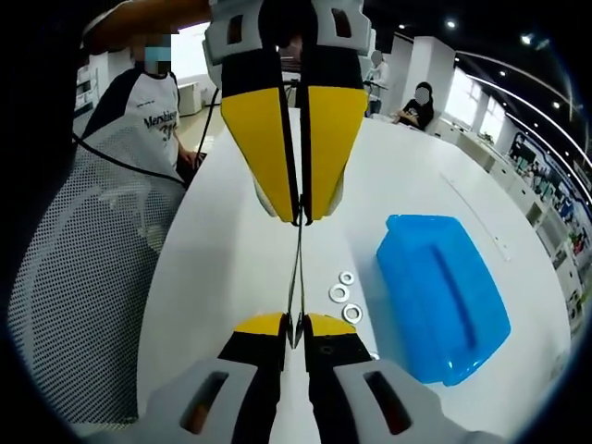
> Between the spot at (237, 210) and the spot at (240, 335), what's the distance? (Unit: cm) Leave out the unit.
18.7
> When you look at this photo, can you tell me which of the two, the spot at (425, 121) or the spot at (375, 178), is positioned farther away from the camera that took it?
spot at (425, 121)
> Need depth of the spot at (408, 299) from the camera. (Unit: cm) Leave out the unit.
14.3
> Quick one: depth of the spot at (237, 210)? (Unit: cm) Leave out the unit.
24.1
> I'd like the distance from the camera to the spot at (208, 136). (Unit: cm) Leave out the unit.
232.1
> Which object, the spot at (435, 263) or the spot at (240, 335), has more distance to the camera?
spot at (435, 263)
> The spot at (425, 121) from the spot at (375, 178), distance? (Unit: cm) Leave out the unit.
215.9
